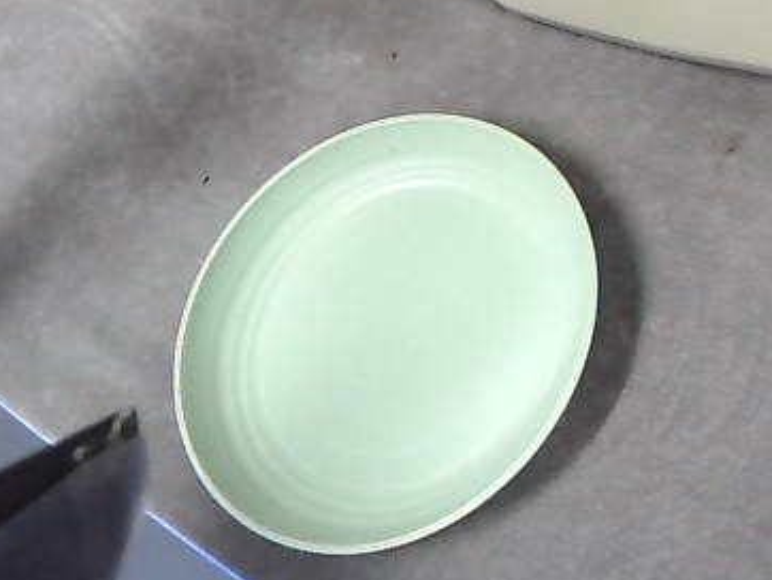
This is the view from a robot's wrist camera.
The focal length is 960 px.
> Estimate the plate at (391, 312)'s real width, not how big it looks in the image. Roughly is fine.
20 centimetres
